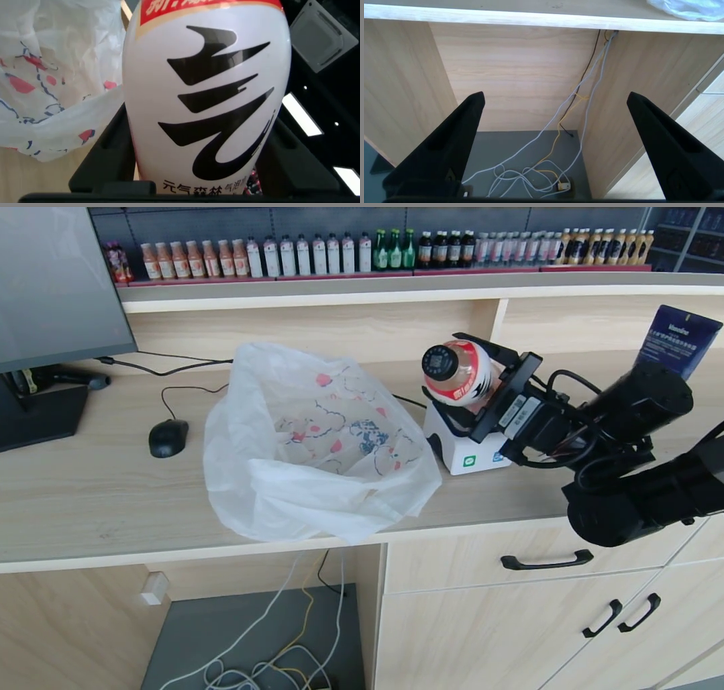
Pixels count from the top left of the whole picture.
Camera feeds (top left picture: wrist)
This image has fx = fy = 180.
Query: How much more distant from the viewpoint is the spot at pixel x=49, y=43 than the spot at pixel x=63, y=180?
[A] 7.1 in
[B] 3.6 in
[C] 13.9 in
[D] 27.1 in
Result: B
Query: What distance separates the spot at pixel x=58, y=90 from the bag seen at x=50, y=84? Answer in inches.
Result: 0.5 in
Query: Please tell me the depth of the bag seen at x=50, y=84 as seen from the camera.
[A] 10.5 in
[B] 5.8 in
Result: A
